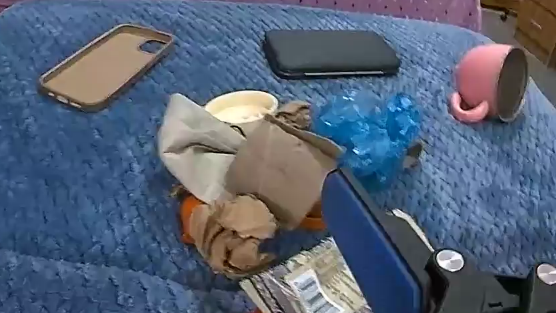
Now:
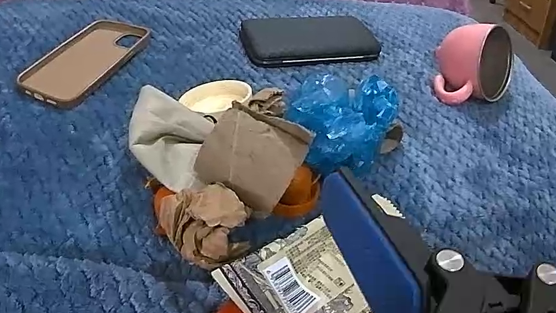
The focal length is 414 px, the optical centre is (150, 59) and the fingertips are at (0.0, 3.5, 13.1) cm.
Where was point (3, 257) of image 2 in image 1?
[28, 262]
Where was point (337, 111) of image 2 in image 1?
[363, 127]
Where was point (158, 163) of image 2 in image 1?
[187, 172]
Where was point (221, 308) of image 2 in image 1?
out of view
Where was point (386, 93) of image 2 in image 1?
[409, 110]
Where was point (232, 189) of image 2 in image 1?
[262, 201]
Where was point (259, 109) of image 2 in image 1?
[286, 121]
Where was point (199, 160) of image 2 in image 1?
[231, 171]
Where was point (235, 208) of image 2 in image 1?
[266, 220]
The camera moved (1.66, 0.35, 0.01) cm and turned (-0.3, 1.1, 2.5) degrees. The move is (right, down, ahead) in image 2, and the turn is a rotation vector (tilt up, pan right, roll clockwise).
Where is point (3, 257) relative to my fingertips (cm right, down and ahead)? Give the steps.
Match in image 1: (28, 262)
Lens distortion: too large to triangulate
Estimated depth ~ 20.7 cm
Right of the camera ~ -8.5 cm
Down from the camera ~ 11.4 cm
Offset = (right, down, depth) - fingertips = (-8.5, 11.4, 20.7) - (0.0, 3.5, 13.1) = (-8.5, 7.9, 7.6) cm
If I closed now, would that point be between the fingertips? no
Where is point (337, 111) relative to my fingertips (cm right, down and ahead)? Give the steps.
Match in image 1: (363, 127)
Lens distortion: too large to triangulate
Estimated depth ~ 24.2 cm
Right of the camera ~ 11.9 cm
Down from the camera ~ 3.3 cm
Offset = (right, down, depth) - fingertips = (11.9, 3.3, 24.2) - (0.0, 3.5, 13.1) = (11.9, -0.2, 11.1) cm
If I closed now, would that point be between the fingertips? no
